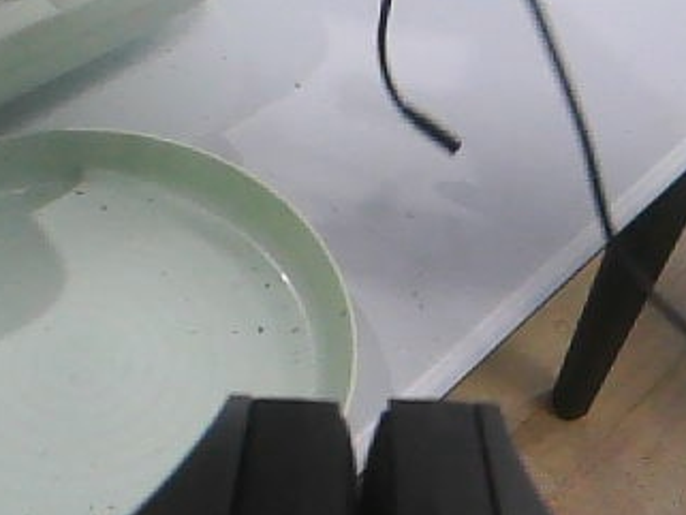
- pixel (640, 116) observed depth: 0.490 m
- pixel (554, 263) / pixel (415, 24) distance: 0.148 m
- pixel (531, 3) z-depth: 0.527 m
- foreground pick, pixel (415, 24) vs pixel (554, 263): pixel (554, 263)
- Euclidean pixel (640, 116)–pixel (454, 137): 0.095 m
